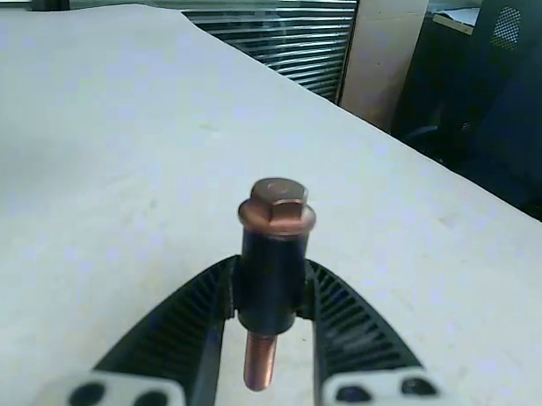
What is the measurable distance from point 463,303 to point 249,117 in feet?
0.977

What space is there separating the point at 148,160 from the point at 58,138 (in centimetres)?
7.9

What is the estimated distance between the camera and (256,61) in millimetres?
614

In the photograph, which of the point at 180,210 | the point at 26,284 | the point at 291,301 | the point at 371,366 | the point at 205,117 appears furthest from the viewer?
the point at 205,117

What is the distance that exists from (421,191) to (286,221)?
0.352 m

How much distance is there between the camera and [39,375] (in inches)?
7.78

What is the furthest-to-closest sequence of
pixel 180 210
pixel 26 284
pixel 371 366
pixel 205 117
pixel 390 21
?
pixel 390 21, pixel 205 117, pixel 180 210, pixel 26 284, pixel 371 366

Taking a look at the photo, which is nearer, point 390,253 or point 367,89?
point 390,253

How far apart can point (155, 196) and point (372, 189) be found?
208 mm

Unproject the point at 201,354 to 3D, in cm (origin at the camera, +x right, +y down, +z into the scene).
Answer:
(-1.5, 3.2, 8.4)

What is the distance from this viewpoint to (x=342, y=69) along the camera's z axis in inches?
53.27

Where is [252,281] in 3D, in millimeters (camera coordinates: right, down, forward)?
(-5, 20, 104)

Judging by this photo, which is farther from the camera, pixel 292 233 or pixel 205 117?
pixel 205 117

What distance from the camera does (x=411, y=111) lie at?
193.5cm

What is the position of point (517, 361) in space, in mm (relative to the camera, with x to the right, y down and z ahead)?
(165, 106, 260)

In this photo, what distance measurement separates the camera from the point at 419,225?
1.182ft

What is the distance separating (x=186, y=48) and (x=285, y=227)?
570 mm

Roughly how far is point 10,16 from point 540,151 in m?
0.701

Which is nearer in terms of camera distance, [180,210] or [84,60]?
[180,210]

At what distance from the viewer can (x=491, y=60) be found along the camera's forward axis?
525mm

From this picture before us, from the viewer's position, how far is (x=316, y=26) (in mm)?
1156

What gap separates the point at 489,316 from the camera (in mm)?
288

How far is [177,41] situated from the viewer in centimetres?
60.8
